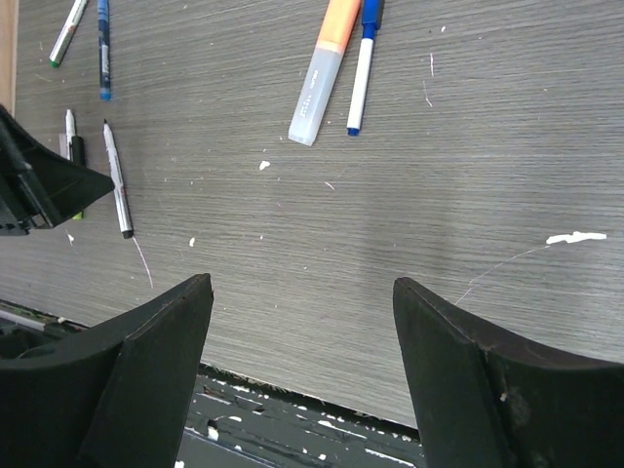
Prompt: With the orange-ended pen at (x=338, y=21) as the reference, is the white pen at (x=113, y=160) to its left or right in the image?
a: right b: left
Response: b

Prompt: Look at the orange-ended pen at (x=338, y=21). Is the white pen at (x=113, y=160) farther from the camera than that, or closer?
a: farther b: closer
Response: a

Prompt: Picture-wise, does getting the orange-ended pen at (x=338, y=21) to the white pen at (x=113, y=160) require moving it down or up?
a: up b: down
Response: b

